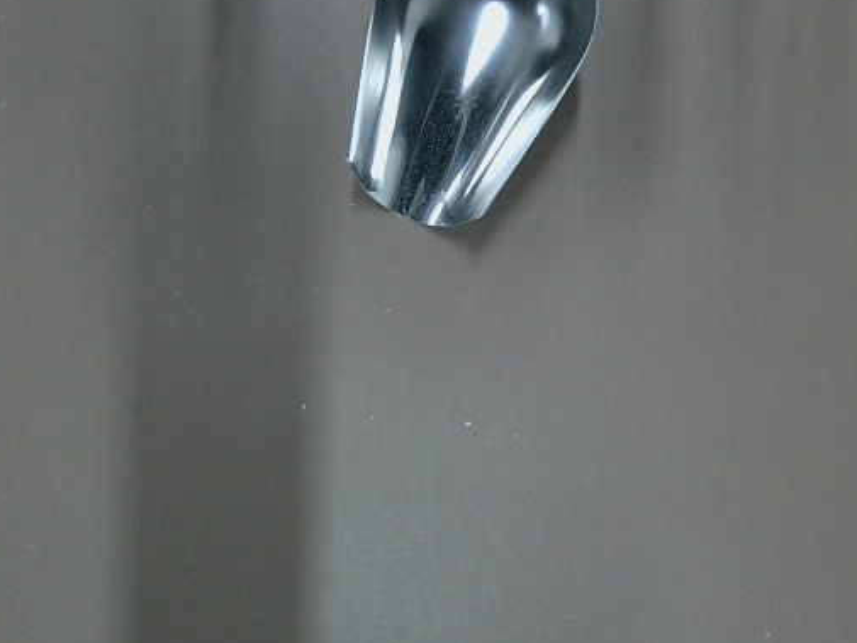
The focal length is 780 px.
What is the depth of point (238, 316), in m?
0.38
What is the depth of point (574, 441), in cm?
37.9
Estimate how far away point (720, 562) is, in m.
0.38
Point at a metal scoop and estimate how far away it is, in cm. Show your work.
Position in the image: (484, 14)
Edge pixels: (370, 24), (575, 72)
Size in the image = sqrt((575 - 370)**2 + (72 - 24)**2) = 211 px
Real size ~ 9.3 cm
Distance = focal length * real size / size in the image = 780 * 9.3 / 211 = 34.4 cm
